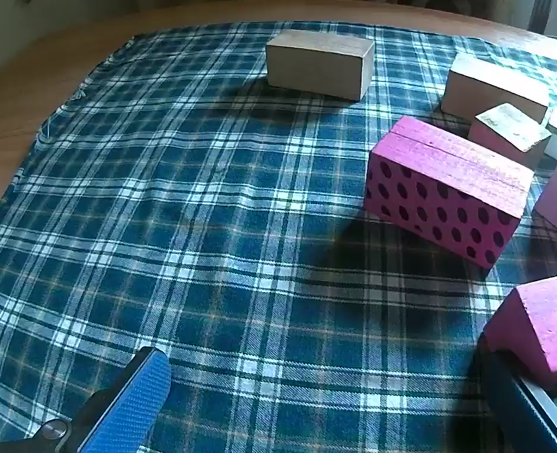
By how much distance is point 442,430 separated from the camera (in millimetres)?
91

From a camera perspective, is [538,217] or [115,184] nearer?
[538,217]

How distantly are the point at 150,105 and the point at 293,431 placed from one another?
20.7 cm

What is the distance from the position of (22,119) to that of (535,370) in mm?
360

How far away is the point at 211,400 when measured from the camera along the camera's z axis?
4.15 inches

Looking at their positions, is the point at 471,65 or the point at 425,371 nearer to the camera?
the point at 425,371

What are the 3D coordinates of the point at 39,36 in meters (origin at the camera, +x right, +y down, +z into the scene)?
(-0.404, -0.312, 0.452)

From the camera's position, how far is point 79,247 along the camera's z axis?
0.151m

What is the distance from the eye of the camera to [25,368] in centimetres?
11.4

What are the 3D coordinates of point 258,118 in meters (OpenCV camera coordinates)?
(-0.012, -0.060, 0.199)

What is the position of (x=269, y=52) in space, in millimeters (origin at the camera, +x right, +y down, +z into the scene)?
(-8, -105, 205)

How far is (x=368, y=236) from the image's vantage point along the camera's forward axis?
0.141 meters

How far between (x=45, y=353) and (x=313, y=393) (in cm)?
10.5

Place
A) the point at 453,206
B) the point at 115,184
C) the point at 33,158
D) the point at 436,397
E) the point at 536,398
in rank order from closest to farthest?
the point at 536,398 → the point at 436,397 → the point at 453,206 → the point at 115,184 → the point at 33,158

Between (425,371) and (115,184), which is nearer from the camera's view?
(425,371)

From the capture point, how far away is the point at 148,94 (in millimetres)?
233

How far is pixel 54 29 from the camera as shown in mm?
478

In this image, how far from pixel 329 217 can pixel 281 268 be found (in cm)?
3.1

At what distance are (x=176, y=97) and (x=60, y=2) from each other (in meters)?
0.500

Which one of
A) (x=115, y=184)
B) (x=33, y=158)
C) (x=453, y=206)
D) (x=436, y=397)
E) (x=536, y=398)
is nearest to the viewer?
(x=536, y=398)

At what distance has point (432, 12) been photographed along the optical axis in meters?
0.337

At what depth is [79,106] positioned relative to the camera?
23.9cm

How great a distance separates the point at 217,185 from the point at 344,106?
89 millimetres
